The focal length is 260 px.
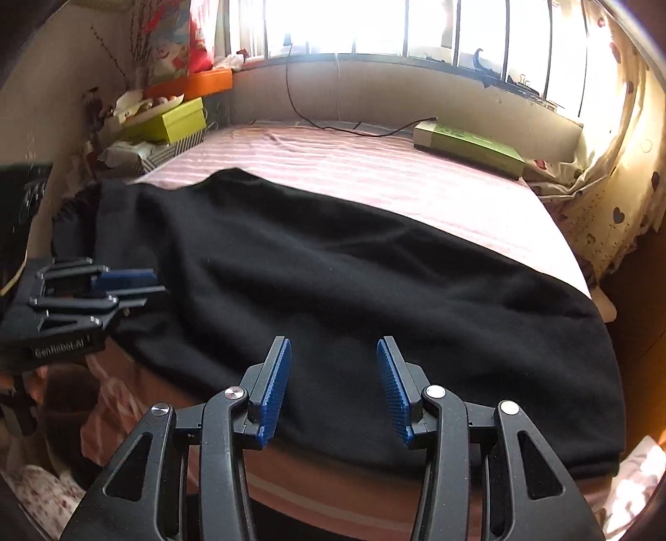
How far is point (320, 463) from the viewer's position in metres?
0.105

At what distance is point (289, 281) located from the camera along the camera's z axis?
17.4cm

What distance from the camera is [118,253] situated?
0.209m

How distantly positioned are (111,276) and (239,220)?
14.1 cm

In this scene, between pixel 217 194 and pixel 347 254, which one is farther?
pixel 217 194

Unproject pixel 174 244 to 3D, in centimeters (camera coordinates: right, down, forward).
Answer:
(-13.9, -3.0, 19.5)

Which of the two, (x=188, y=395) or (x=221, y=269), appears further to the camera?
(x=221, y=269)

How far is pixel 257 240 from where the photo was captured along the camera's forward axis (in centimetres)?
22.1

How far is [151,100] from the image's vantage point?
1.614 ft

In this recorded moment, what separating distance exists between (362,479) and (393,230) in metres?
0.188

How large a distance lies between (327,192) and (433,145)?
303mm

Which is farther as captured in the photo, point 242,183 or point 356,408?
point 242,183

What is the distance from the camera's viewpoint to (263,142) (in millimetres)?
478

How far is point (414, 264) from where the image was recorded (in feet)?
0.653

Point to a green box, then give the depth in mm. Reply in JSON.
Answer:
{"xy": [470, 148], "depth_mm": 407}

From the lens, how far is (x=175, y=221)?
0.717 feet

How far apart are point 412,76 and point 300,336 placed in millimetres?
717

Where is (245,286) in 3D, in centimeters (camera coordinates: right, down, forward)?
(-6.1, 0.6, 17.6)
